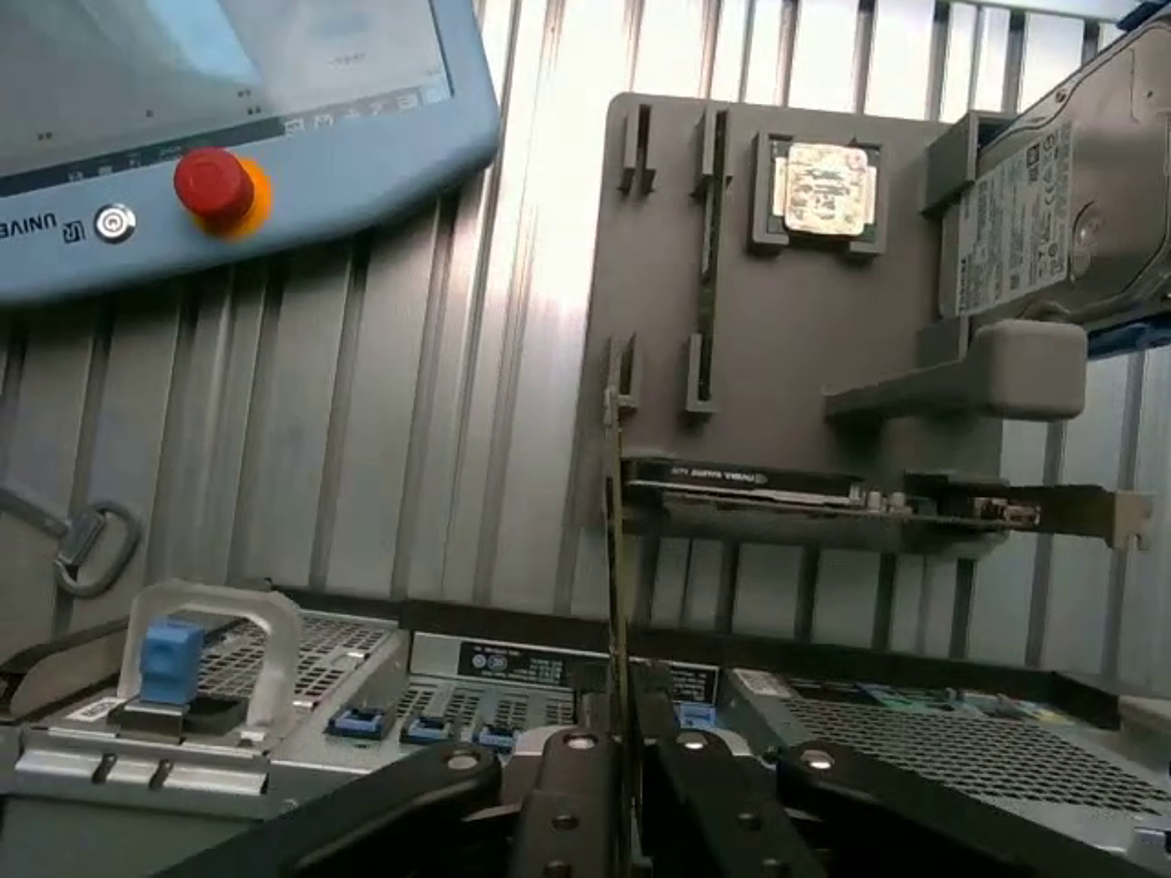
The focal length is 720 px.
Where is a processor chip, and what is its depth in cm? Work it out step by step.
Location: (827, 183)
Edge pixels: (827, 145), (827, 235)
Size in the image = 235 − 145 = 90 px
Real size ≈ 4.4 cm
Depth = focal length × real size / size in the image = 720 × 4.4 / 90 = 35.2 cm
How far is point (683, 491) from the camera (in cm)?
27.6
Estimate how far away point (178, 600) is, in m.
0.211
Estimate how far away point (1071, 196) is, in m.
0.260
